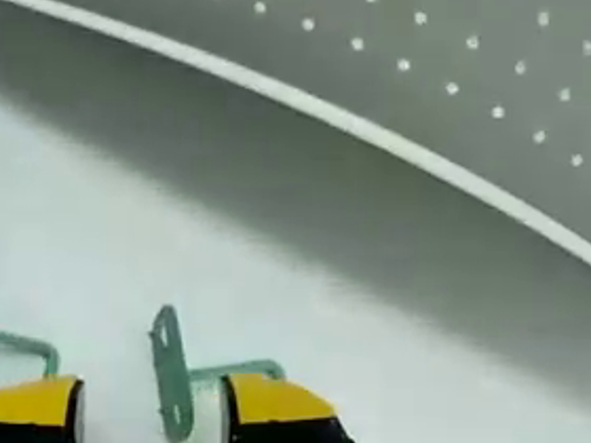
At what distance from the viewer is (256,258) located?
0.583 feet

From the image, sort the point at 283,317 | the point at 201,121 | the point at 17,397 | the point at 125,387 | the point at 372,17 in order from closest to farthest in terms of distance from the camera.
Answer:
the point at 17,397
the point at 125,387
the point at 283,317
the point at 372,17
the point at 201,121

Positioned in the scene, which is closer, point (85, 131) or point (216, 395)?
point (216, 395)

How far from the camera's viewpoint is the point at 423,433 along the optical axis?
15.1cm

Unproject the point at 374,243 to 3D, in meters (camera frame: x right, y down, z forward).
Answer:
(0.035, 0.010, 0.197)

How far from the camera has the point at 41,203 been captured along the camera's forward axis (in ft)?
0.540

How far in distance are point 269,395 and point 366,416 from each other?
6.8 centimetres

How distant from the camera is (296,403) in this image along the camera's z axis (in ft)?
0.314

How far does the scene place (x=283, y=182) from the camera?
0.205 metres

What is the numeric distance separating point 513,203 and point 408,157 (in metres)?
0.069

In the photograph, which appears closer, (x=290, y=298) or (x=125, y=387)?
(x=125, y=387)

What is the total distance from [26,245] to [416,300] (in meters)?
0.161

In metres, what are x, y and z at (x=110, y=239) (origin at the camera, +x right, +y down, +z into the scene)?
(-0.072, 0.008, 0.165)

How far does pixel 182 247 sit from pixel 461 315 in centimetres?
12.4

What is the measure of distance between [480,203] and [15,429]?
0.753 feet

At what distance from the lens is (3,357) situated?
12.5cm

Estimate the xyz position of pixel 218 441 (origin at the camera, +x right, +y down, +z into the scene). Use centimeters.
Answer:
(-2.0, 7.2, 13.2)

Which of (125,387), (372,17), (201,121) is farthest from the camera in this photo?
(201,121)

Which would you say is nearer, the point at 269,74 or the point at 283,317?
the point at 283,317

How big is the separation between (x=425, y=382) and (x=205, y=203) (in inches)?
4.64

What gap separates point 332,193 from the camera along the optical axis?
0.685ft

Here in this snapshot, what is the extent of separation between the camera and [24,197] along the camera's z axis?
16.4cm

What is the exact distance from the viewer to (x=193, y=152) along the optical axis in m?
0.202
